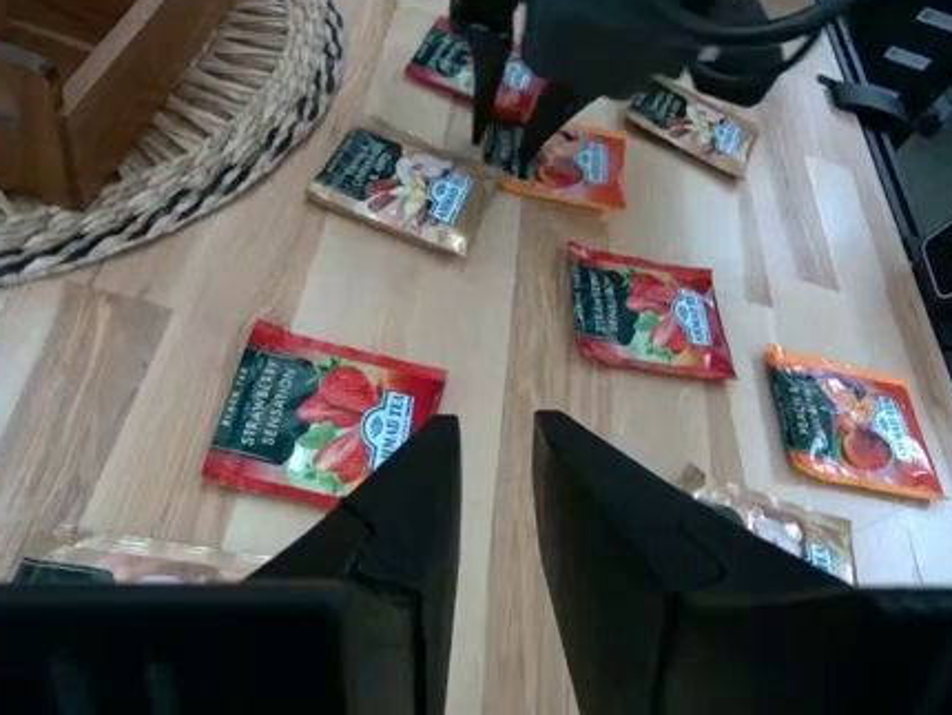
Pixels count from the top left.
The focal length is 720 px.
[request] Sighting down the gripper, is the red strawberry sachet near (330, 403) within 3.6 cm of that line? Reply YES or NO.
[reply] NO
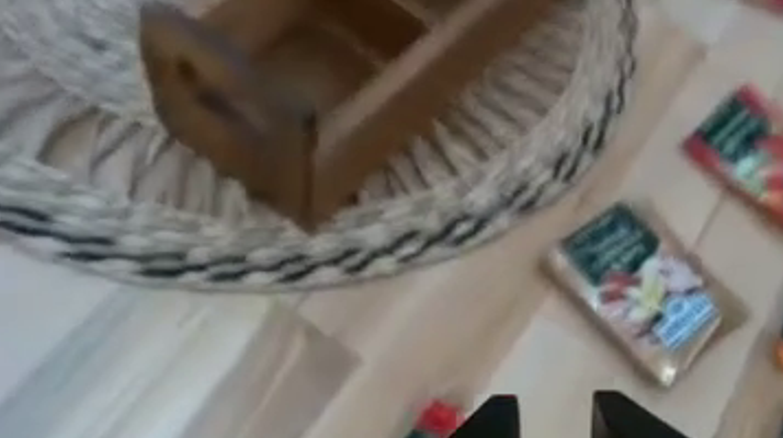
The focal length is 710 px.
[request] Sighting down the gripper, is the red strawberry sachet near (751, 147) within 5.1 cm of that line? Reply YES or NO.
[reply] NO
